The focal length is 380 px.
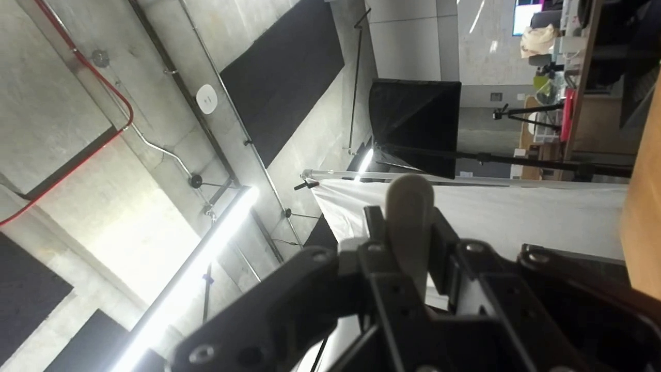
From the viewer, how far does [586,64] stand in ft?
6.22

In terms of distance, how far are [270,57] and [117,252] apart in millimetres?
2036

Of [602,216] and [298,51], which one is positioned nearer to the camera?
[602,216]

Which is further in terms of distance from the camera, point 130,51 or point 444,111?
point 130,51

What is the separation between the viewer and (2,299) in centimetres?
198.0

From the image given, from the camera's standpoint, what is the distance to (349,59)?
4.64 metres

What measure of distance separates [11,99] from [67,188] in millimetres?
567

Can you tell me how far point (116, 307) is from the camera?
2682 mm

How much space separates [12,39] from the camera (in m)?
1.99

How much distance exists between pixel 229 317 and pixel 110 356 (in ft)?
9.05

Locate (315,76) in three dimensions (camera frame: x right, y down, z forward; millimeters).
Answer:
(-175, -1175, 3977)

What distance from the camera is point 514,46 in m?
4.74

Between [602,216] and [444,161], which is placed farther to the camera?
[602,216]

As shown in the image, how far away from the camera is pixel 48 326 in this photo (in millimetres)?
2346

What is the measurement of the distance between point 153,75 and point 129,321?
1.79 meters

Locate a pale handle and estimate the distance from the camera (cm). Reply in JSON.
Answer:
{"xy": [409, 204], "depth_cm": 14.7}

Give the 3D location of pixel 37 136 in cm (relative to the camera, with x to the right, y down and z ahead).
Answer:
(-165.7, -29.3, 213.6)

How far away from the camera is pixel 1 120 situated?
6.516ft
